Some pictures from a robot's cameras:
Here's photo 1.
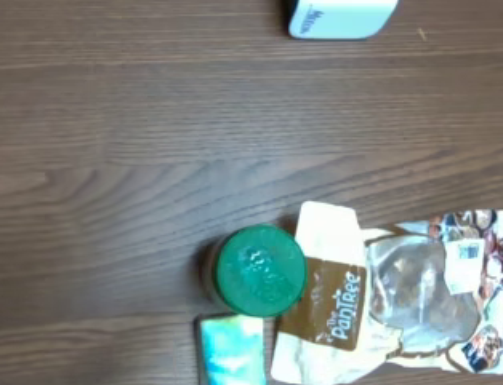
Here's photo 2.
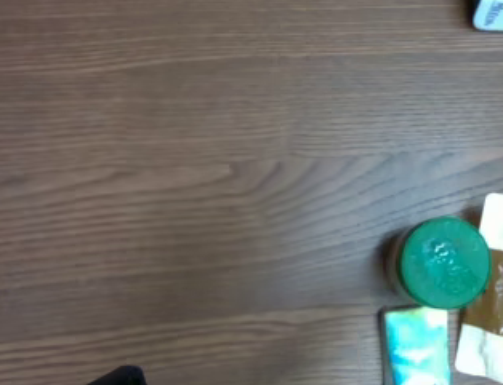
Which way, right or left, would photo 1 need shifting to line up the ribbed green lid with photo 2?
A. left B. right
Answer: B. right
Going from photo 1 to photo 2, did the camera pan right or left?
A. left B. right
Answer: A. left
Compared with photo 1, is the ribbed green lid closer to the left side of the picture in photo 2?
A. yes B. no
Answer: B. no
